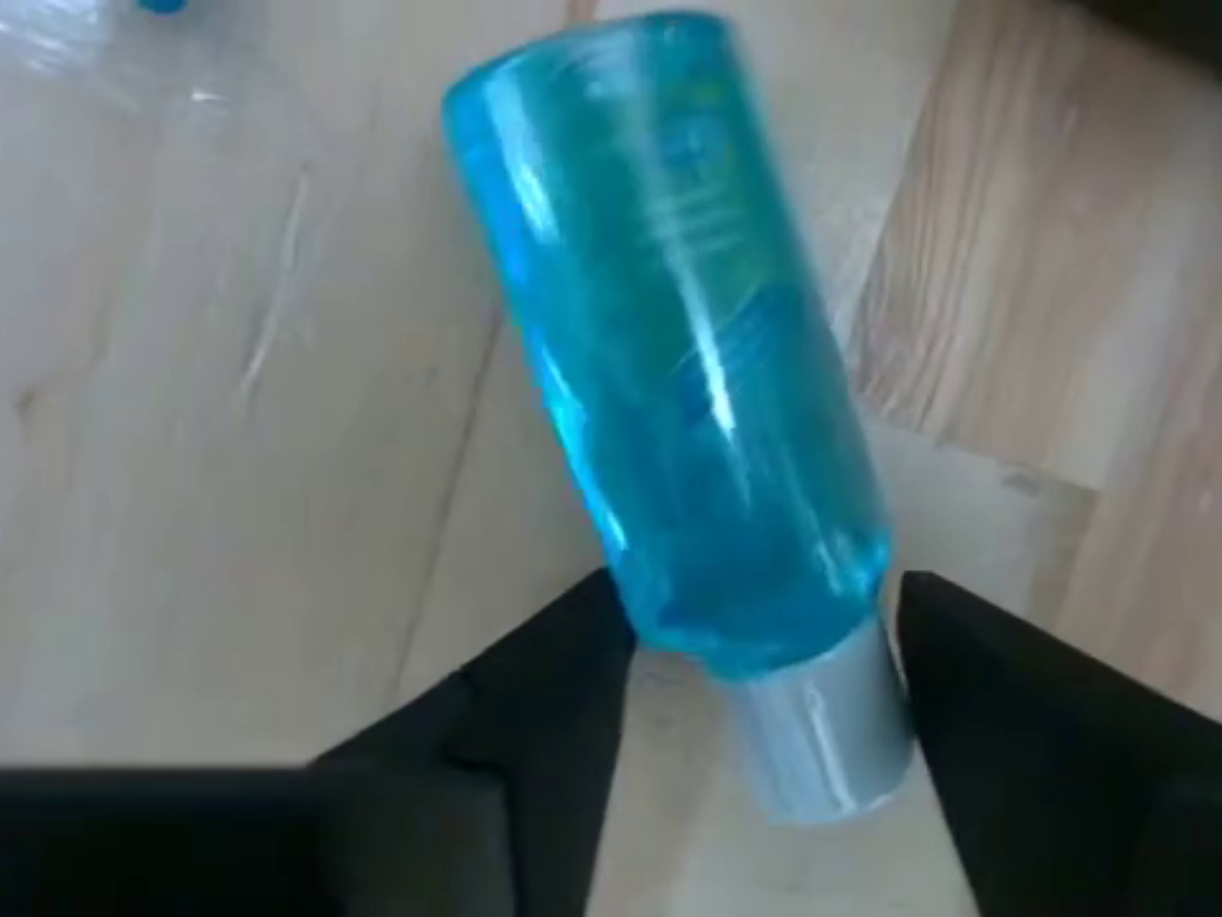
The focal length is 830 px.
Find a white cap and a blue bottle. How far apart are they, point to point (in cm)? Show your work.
White cap: pixel (823, 724), depth ≈ 9.1 cm
Blue bottle: pixel (602, 123), depth ≈ 7.5 cm
Difference in the image plane ≈ 6.4 cm
Depth difference = 9.1 - 7.5 = 1.6 cm
Distance = √(difference in the image plane² + depth difference²) = √(6.4² + 1.6²) = 6.6 cm
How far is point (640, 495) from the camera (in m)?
0.082
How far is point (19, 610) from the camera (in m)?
0.095
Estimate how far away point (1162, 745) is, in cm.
6.1
